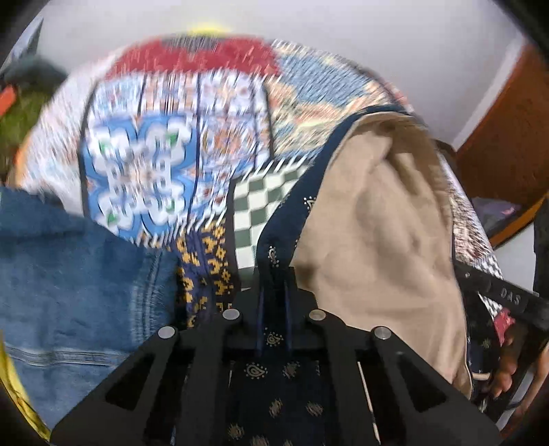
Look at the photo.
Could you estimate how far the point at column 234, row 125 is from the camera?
approximately 184 millimetres
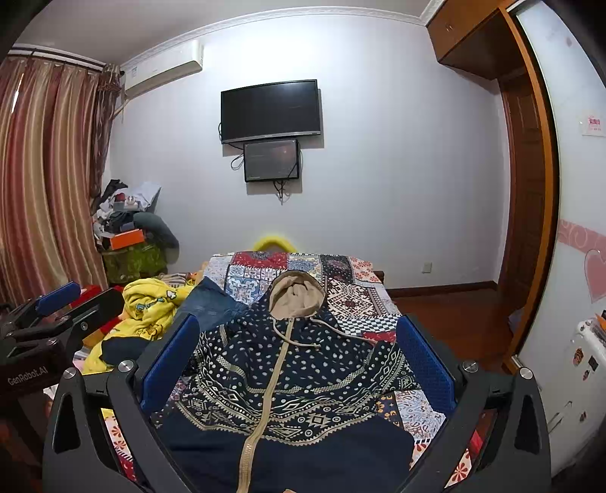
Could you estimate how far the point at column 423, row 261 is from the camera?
approximately 1640 millimetres
